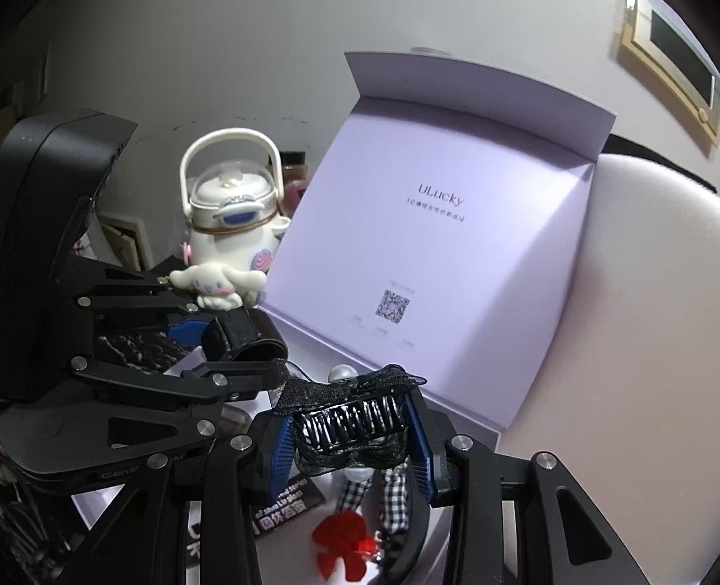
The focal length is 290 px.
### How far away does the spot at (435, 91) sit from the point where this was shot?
~0.199 metres.

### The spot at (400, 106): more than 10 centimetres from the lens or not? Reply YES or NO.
YES.

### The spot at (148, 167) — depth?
~0.574 metres.

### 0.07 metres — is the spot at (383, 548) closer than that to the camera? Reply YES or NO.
NO.

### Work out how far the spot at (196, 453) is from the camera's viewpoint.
~0.081 metres.

